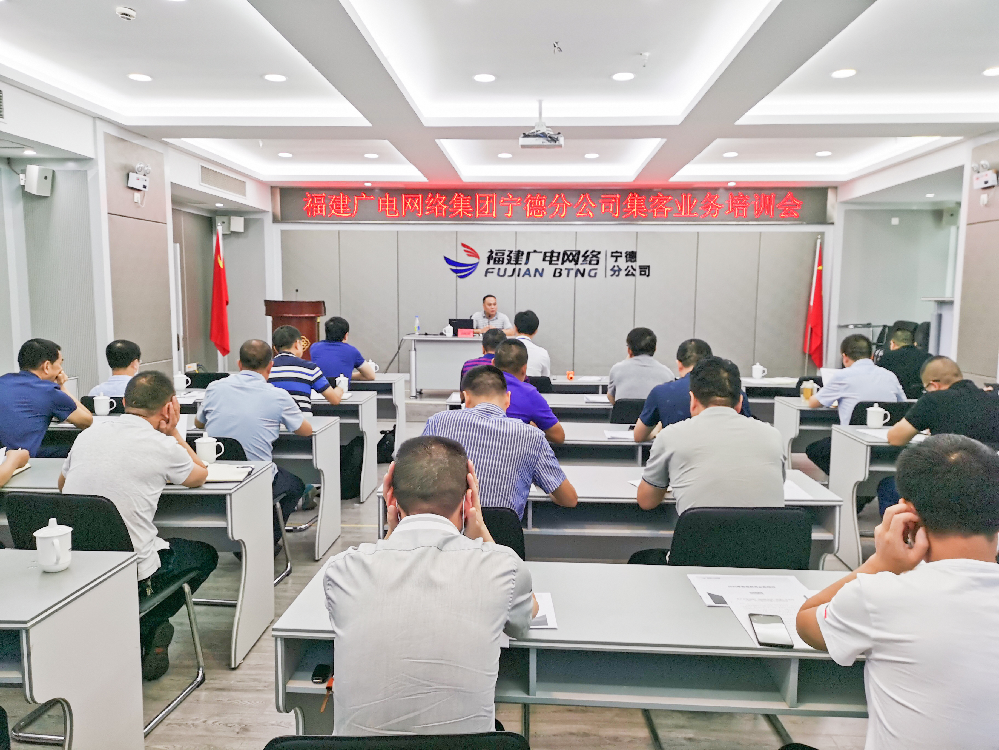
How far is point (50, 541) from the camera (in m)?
2.145
